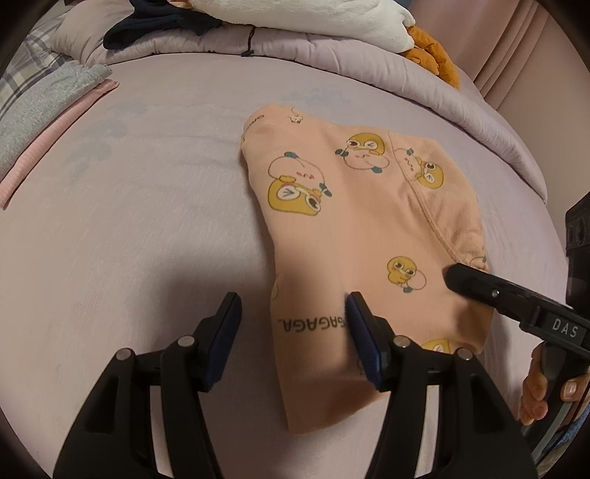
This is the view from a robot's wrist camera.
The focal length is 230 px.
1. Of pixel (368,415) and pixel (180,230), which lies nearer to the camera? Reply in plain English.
The nearer to the camera, of pixel (368,415) and pixel (180,230), is pixel (368,415).
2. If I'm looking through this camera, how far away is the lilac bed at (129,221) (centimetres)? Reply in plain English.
Judging by eye, the lilac bed at (129,221) is 13.0 centimeters from the camera.
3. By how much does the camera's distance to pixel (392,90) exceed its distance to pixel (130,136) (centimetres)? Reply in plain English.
From the camera, pixel (392,90) is more distant than pixel (130,136) by 18.2 centimeters.
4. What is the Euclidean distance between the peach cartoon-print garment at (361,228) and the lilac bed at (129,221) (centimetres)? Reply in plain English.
The straight-line distance between the peach cartoon-print garment at (361,228) and the lilac bed at (129,221) is 16.3 centimeters.
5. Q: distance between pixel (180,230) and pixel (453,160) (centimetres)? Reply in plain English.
The direct distance between pixel (180,230) and pixel (453,160) works out to 38.5 centimeters.
